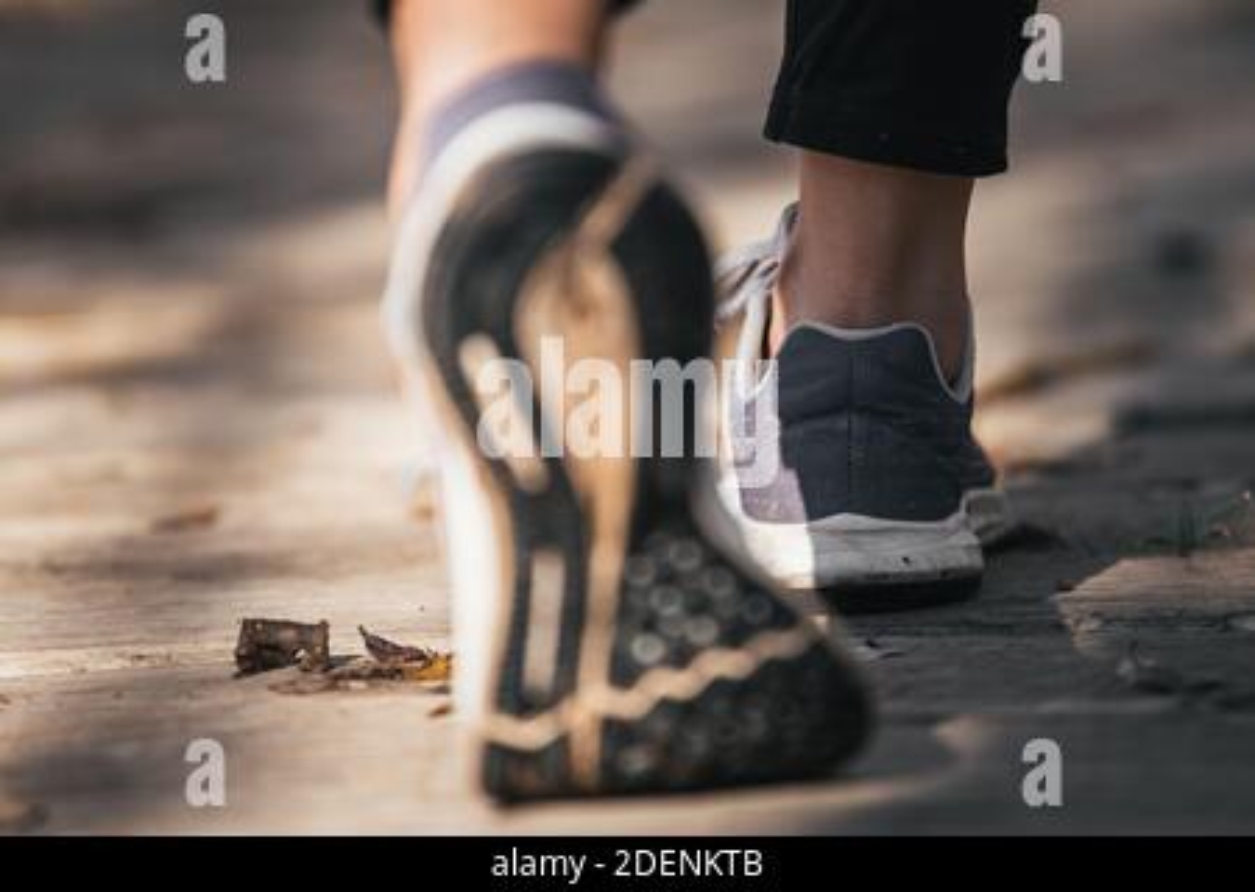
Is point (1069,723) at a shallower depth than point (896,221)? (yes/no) Yes
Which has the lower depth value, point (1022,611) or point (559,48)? point (559,48)
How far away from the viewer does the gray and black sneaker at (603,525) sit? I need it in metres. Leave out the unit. 1.19
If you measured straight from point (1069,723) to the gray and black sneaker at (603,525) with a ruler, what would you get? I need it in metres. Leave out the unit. 0.21
